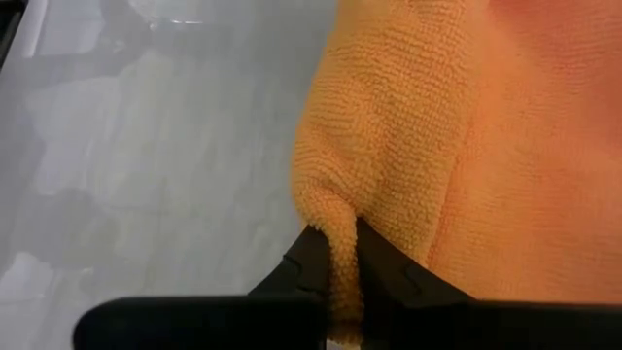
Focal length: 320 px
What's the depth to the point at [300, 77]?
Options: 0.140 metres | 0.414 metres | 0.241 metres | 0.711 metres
0.140 metres
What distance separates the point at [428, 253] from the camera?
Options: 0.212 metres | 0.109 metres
0.109 metres
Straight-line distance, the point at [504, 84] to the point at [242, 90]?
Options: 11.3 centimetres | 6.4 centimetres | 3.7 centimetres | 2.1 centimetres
11.3 centimetres
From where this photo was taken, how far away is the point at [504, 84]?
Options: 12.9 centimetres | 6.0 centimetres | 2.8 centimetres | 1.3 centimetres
12.9 centimetres
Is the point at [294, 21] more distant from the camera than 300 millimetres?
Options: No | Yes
No
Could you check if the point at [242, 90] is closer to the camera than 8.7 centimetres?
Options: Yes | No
No
